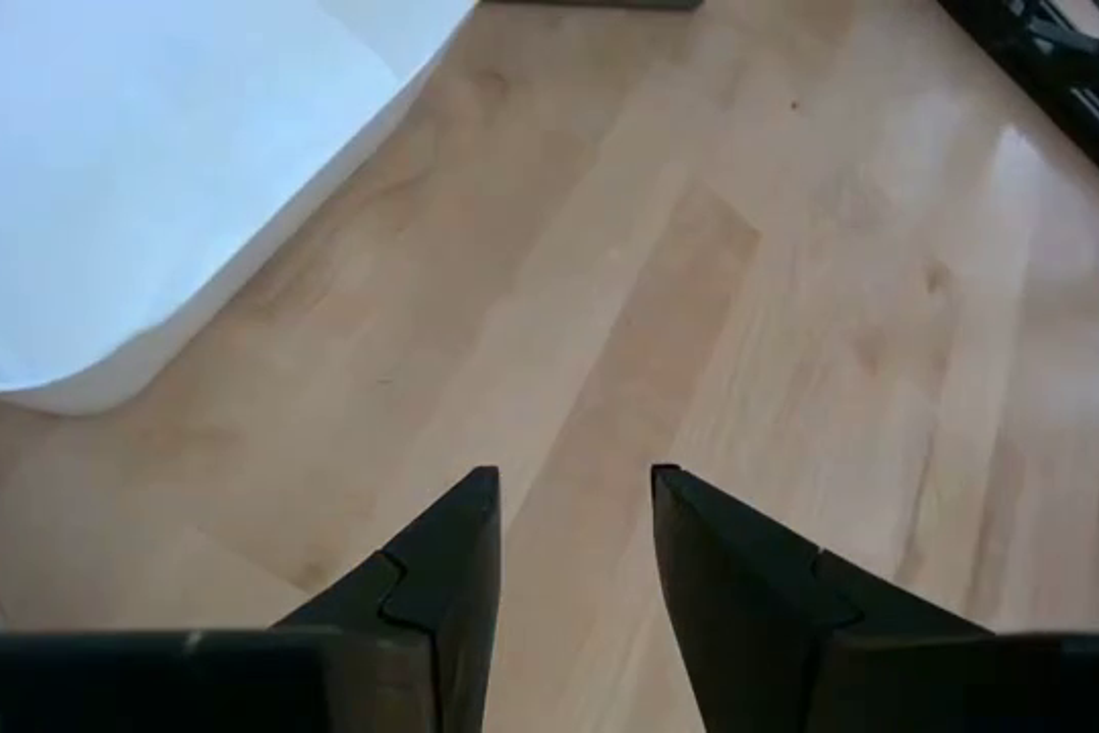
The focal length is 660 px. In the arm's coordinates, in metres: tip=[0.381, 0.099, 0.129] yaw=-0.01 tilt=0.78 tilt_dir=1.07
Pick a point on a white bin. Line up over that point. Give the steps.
White bin: at (100, 182)
Where the gripper would land: (382, 539)
Error right in the image ≈ -0.100 m
Error up in the image ≈ 0.110 m
Image right, in the arm's axes = (cos(yaw), sin(yaw)) = (cos(-0.01), sin(-0.01)) = (1.000, -0.010)
Image up, in the arm's axes = (-sin(yaw), cos(yaw)) = (0.010, 1.000)
Move = error right × image right + error up × image up = -0.100 × (1.000, -0.010) + 0.110 × (0.010, 1.000) = (-0.099, 0.111) m
Target = tip + move = (0.381, 0.099) + (-0.099, 0.111) = (0.282, 0.210) m
Distance to move = √((-0.099)² + 0.111²) = 0.149 m
Lined up to begin with (within 0.02 m)? 0.149 ≥ 0.02, so no
